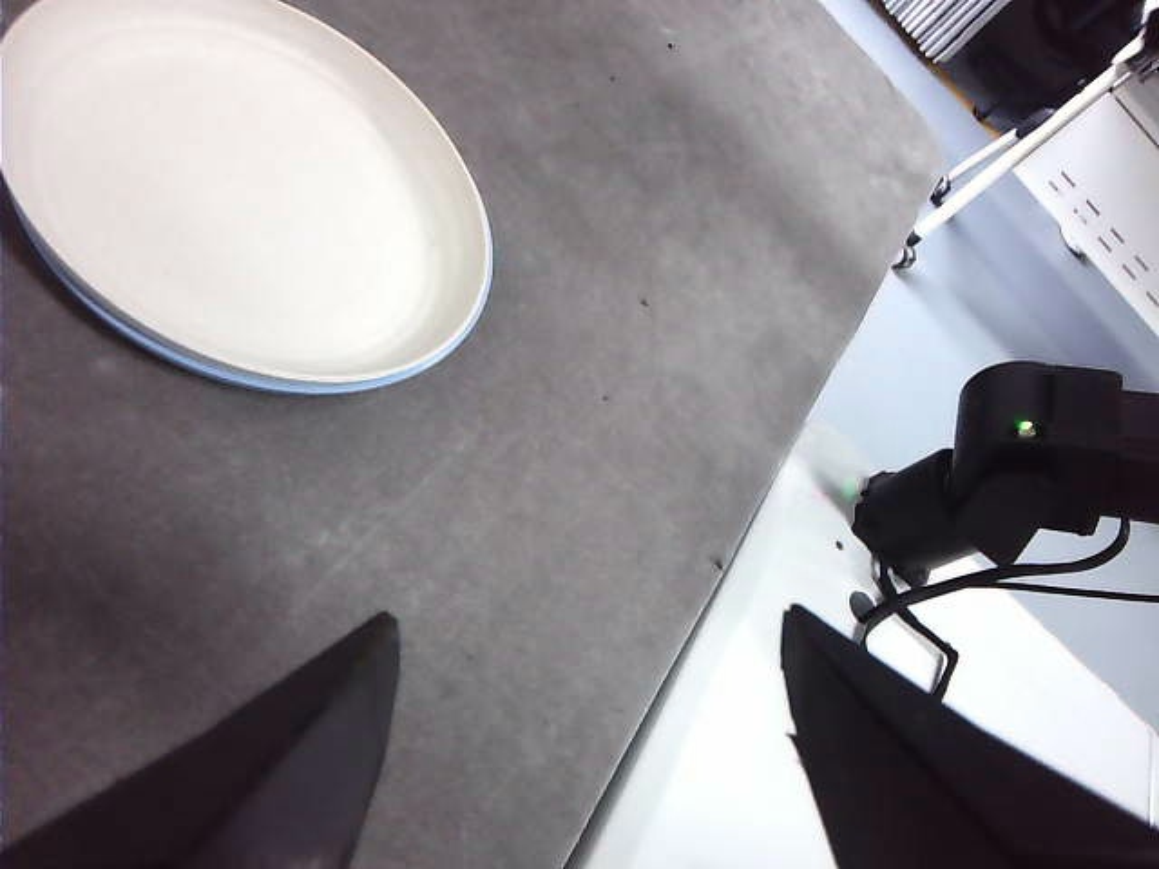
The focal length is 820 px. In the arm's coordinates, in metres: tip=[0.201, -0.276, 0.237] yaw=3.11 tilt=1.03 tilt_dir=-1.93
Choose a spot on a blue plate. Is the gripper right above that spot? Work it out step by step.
Blue plate: at (477, 312)
Spot straight below the gripper: (301, 833)
Gap right in the image ≈ 0.030 m
Gap up in the image ≈ 0.219 m
Image right, in the arm's axes = (cos(yaw), sin(yaw)) = (cos(3.11), sin(3.11)) = (-1.000, 0.032)
Image up, in the arm's axes = (-sin(yaw), cos(yaw)) = (-0.032, -1.000)
Move = gap right * image right + gap up * image up = 0.030 * (-1.000, 0.032) + 0.219 * (-0.032, -1.000) = (-0.037, -0.218) m
New position = tip + move = (0.201, -0.276) + (-0.037, -0.218) = (0.164, -0.494) m
Distance to move = sqrt((-0.037)^2 + (-0.218)^2) = 0.221 m
Lined up (within 0.02 m)? 0.221 >= 0.02, so no
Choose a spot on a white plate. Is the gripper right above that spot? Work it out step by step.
White plate: at (229, 190)
Spot straight below the gripper: (301, 833)
Gap right in the image ≈ -0.085 m
Gap up in the image ≈ 0.245 m
Image right, in the arm's axes = (cos(yaw), sin(yaw)) = (cos(3.11), sin(3.11)) = (-1.000, 0.032)
Image up, in the arm's axes = (-sin(yaw), cos(yaw)) = (-0.032, -1.000)
Move = gap right * image right + gap up * image up = -0.085 * (-1.000, 0.032) + 0.245 * (-0.032, -1.000) = (0.077, -0.248) m
New position = tip + move = (0.201, -0.276) + (0.077, -0.248) = (0.278, -0.524) m
Distance to move = sqrt(0.077^2 + (-0.248)^2) = 0.260 m
Lined up (within 0.02 m)? 0.260 >= 0.02, so no
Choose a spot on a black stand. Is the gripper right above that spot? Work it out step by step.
Black stand: at (1015, 480)
Spot straight below the gripper: (301, 833)
Gap right in the image ≈ 0.275 m
Gap up in the image ≈ 0.155 m
Image right, in the arm's axes = (cos(yaw), sin(yaw)) = (cos(3.11), sin(3.11)) = (-1.000, 0.032)
Image up, in the arm's axes = (-sin(yaw), cos(yaw)) = (-0.032, -1.000)
Move = gap right * image right + gap up * image up = 0.275 * (-1.000, 0.032) + 0.155 * (-0.032, -1.000) = (-0.280, -0.146) m
New position = tip + move = (0.201, -0.276) + (-0.280, -0.146) = (-0.079, -0.422) m
Distance to move = sqrt((-0.280)^2 + (-0.146)^2) = 0.316 m
Lined up (within 0.02 m)? 0.316 >= 0.02, so no
